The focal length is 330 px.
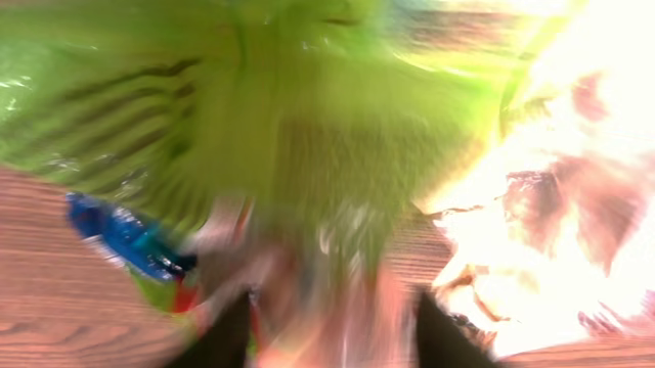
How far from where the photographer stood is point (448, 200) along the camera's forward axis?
0.17m

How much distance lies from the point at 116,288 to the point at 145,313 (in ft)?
0.09

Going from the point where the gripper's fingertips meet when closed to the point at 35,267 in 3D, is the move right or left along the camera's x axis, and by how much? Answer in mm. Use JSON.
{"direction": "left", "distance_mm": 173}

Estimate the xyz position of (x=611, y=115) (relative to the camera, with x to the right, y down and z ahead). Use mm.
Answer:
(125, -31, 146)

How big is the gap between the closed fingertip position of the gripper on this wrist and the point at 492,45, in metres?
0.12

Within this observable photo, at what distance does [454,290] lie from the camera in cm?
20.4

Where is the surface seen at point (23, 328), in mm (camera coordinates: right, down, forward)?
(-211, 98, 226)

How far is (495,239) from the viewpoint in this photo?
0.18m

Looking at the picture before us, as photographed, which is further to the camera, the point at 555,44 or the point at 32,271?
the point at 32,271

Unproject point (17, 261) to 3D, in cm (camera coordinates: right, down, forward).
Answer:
(-18.2, 4.4, 19.2)

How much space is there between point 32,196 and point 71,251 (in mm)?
38

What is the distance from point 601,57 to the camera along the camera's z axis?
0.436ft

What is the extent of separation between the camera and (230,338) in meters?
0.07

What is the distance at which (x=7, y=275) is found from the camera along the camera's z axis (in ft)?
0.65

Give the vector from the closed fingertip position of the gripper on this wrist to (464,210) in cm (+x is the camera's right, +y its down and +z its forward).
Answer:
(7.2, -2.1, 7.8)

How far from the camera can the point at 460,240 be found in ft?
0.61

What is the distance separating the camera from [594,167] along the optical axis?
0.528 feet

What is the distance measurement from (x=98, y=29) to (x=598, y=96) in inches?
8.01

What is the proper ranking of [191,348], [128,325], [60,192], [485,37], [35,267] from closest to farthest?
[191,348], [485,37], [60,192], [35,267], [128,325]

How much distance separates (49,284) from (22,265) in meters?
0.02

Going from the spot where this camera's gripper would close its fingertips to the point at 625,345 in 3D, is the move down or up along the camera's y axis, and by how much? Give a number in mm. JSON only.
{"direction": "down", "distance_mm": 82}

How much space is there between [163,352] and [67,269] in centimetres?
9.3

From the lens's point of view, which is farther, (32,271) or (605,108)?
(32,271)

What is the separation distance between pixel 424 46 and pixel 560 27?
0.171 feet

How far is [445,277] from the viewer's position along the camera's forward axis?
0.657 ft

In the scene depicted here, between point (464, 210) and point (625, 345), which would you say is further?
point (625, 345)

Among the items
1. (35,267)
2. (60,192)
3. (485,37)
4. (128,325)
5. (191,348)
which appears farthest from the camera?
(128,325)
